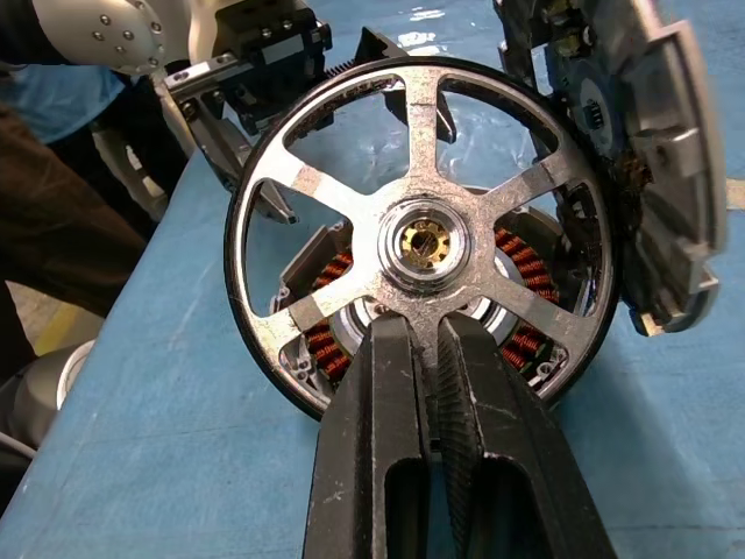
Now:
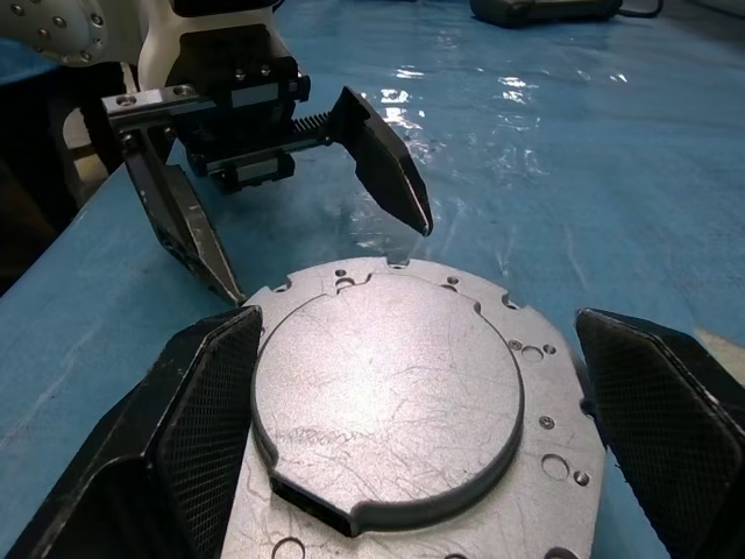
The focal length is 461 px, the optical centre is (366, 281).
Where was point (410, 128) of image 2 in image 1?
hidden
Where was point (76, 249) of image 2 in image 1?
[178, 221]
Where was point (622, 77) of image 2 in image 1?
out of view
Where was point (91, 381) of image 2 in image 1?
[215, 300]
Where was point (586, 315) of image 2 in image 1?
on the gripper
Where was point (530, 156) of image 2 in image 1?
hidden
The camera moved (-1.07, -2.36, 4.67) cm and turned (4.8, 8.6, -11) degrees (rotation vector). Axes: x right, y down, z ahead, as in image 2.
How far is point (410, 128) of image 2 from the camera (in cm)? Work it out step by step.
In image 1: hidden, so can't triangulate
Estimated depth ≈ 32.9 cm
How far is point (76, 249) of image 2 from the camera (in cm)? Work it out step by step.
In image 1: (178, 221)
Lens distortion: small
Corrected for the turn = (178, 221) rotated by (-4.8, -8.6, 11) degrees = (107, 213)
Disparity in y = 213 − 249 = -36 px
Pixels from centre = 213 − 281 = -68 px
Depth = (focal length × move down − pixels from centre × move ahead) ÷ disparity = (461 × (-2.36) − (-68) × 4.67) ÷ (-36) = (-1087.96 − (-317.56)) ÷ (-36) = -770.4 ÷ (-36) = 21.4 cm
